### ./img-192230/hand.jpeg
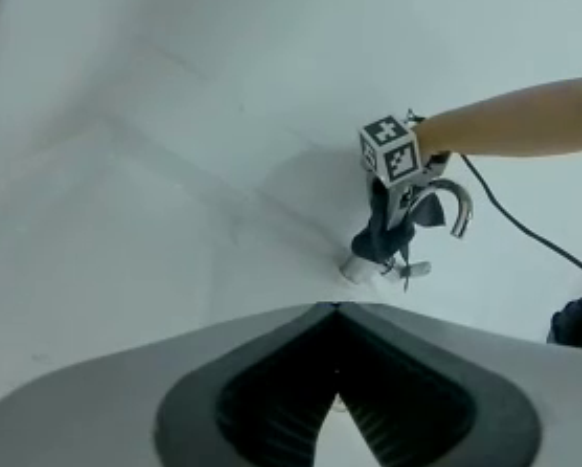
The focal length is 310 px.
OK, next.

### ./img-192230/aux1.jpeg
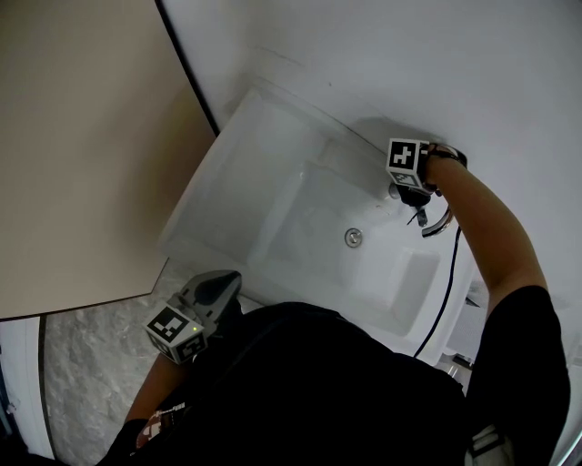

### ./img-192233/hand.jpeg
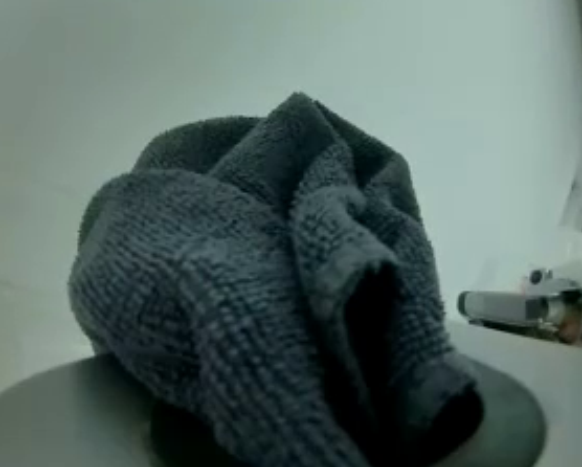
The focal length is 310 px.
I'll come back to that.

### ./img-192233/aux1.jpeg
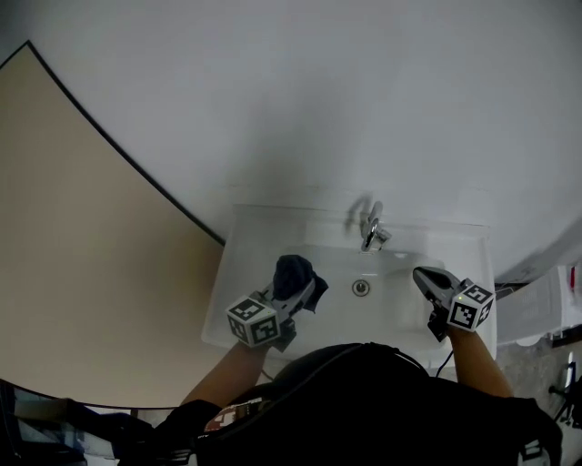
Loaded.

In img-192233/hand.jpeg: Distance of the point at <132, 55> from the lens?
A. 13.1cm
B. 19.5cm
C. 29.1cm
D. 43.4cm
C. 29.1cm
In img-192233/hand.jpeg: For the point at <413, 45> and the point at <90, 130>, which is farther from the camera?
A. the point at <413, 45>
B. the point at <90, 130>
A. the point at <413, 45>
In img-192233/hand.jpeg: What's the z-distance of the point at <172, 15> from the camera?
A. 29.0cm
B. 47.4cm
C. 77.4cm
A. 29.0cm
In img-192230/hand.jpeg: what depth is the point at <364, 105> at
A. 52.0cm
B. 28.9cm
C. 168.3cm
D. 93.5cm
A. 52.0cm
